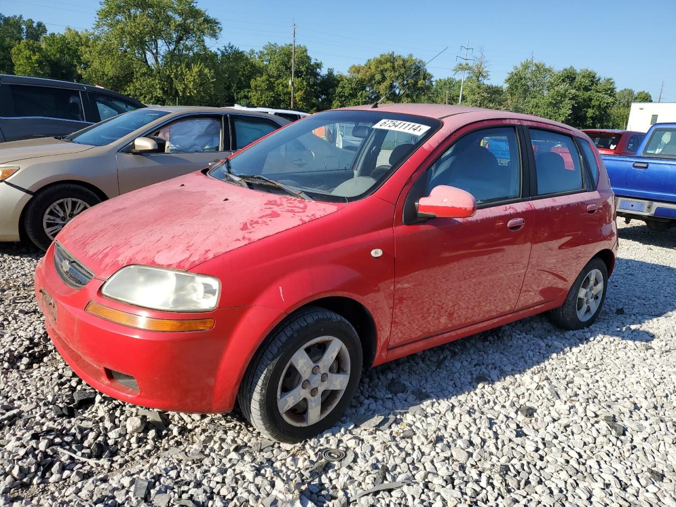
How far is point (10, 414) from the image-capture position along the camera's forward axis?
2.52m

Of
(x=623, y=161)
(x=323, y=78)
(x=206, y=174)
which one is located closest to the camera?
(x=206, y=174)

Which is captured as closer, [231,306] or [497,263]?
[231,306]

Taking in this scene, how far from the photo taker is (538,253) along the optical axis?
11.5 feet

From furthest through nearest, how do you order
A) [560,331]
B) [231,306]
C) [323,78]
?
[323,78] → [560,331] → [231,306]

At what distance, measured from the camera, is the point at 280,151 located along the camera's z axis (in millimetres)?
3443

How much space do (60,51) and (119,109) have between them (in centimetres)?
7601

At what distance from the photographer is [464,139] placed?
3119 millimetres

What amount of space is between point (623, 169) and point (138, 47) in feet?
176

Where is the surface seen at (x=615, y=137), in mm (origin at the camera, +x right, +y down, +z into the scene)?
(6674, -2806, 12125)

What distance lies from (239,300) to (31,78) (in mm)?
7162

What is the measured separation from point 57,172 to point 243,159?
101 inches

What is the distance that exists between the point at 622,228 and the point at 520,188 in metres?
7.47

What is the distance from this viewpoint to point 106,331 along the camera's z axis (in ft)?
7.08

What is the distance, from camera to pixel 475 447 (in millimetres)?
2656

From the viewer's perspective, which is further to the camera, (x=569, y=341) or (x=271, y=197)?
(x=569, y=341)

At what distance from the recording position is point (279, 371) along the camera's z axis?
232cm

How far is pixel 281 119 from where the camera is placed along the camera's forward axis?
676cm

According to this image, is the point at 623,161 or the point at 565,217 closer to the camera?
the point at 565,217

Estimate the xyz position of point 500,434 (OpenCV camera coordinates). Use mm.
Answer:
(896, 1001, 2777)

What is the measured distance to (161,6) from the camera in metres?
51.7

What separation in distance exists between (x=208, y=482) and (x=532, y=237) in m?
2.51

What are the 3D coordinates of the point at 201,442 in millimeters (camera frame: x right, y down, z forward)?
(-671, 931, 2475)
